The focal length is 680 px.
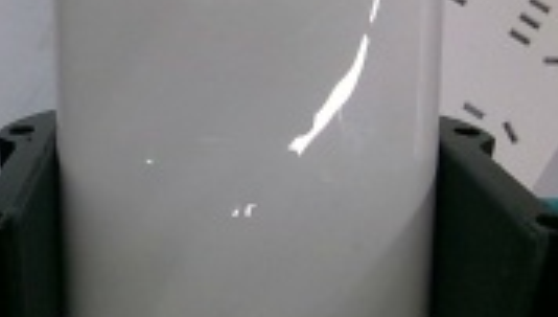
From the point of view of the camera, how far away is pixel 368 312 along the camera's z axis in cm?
9.7

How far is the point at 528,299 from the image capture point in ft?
0.256

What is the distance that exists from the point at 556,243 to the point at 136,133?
0.167 feet

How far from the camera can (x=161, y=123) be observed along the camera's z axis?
89mm

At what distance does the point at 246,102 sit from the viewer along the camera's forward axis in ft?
0.297

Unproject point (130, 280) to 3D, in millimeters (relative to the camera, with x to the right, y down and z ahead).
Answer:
(-21, 17, 92)

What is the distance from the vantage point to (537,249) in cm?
7.6

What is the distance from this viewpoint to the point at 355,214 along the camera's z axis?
0.094 m

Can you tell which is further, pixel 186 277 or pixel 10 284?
pixel 186 277

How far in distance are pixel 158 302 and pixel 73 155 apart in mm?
23

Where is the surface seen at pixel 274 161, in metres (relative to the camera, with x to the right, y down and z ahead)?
(-0.001, 0.000, 0.092)

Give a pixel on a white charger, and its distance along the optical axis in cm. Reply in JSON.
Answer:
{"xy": [242, 149], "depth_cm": 9.1}

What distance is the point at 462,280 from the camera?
0.092m

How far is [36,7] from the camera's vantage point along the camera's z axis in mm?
246

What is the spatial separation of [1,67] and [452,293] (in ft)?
0.664

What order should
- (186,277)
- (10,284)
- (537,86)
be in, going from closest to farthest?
(10,284) → (186,277) → (537,86)

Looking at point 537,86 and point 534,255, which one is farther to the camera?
point 537,86

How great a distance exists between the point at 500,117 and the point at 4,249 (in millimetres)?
199
